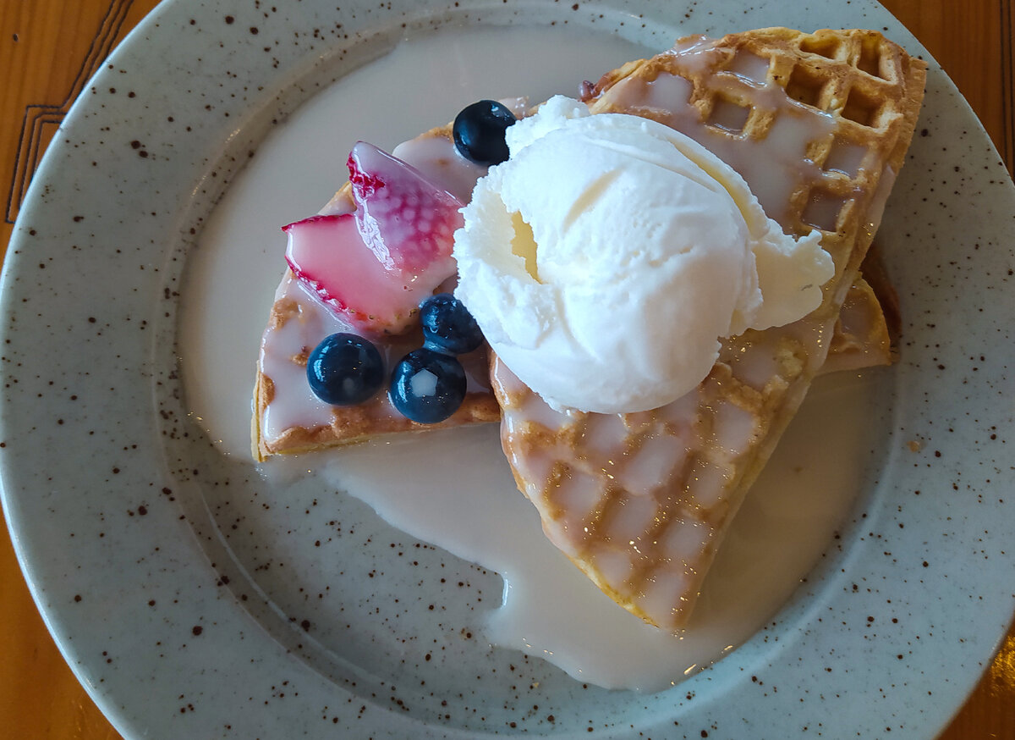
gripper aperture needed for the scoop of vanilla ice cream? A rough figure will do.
7 cm
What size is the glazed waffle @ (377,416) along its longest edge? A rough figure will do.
15 cm
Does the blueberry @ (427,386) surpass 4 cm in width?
no
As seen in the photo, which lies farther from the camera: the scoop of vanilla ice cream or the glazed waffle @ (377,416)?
the glazed waffle
